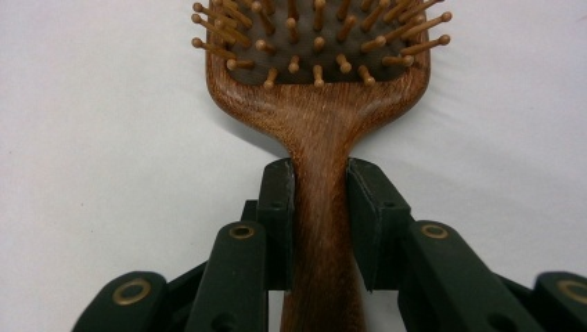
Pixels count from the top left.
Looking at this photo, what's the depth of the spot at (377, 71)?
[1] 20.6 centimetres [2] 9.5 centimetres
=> [2] 9.5 centimetres
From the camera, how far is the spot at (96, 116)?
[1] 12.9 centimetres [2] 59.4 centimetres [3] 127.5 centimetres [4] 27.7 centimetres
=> [1] 12.9 centimetres
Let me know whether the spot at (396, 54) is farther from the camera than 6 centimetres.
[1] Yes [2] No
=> [1] Yes
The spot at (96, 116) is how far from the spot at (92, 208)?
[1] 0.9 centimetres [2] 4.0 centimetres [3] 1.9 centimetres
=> [2] 4.0 centimetres
